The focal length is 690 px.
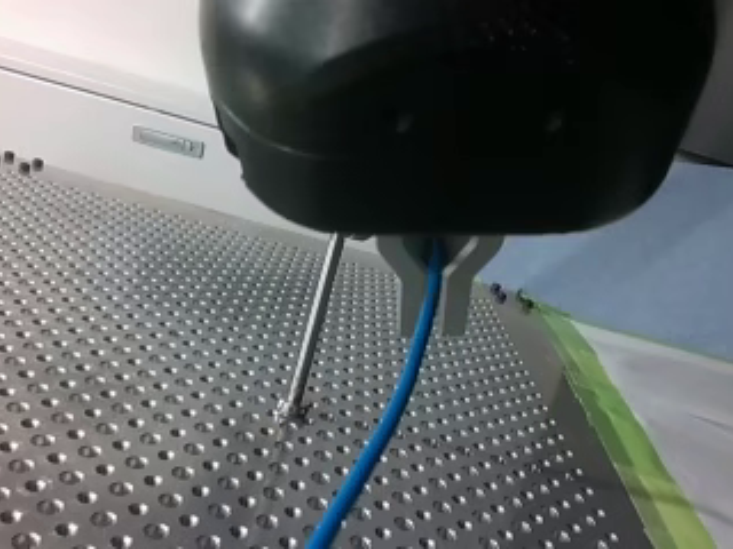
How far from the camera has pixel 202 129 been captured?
117.9 centimetres

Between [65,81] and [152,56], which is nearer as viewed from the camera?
[65,81]

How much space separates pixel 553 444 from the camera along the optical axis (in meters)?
0.430

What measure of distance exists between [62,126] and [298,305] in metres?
0.819

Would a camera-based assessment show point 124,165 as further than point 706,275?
Yes

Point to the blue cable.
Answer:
(388, 417)

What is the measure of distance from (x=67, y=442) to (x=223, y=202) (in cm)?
92.7

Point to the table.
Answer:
(56,344)

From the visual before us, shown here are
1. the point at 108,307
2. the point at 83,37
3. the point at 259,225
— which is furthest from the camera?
the point at 83,37

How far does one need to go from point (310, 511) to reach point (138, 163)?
3.278 ft

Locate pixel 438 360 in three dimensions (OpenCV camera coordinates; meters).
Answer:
(0.053, 0.064, 0.512)

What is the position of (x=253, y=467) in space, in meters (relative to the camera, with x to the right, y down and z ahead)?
(-0.052, 0.089, 0.319)

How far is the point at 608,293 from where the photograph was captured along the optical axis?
3.126ft

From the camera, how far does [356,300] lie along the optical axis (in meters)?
0.593

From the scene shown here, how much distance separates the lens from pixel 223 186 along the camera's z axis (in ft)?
3.919

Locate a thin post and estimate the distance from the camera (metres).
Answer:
(314, 328), 0.365 metres

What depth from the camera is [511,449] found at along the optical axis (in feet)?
1.333

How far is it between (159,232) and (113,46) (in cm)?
89.8

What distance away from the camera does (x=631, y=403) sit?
0.540 m

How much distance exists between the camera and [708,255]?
1.014 meters
